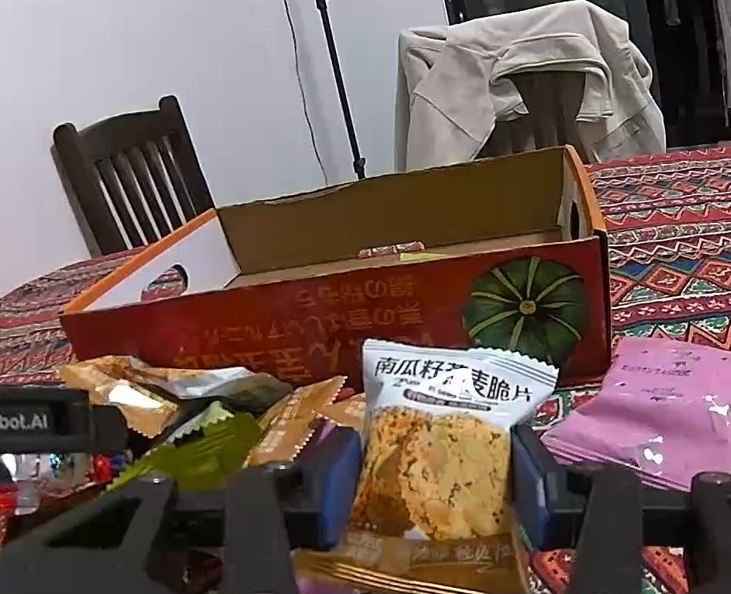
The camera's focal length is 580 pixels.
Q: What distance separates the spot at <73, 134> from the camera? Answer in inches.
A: Around 35 inches
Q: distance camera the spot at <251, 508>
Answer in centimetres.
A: Around 8 centimetres
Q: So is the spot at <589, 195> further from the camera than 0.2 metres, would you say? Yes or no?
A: Yes
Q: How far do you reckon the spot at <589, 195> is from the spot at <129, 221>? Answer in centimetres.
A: Around 95 centimetres
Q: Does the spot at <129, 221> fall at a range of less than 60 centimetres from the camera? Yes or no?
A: No
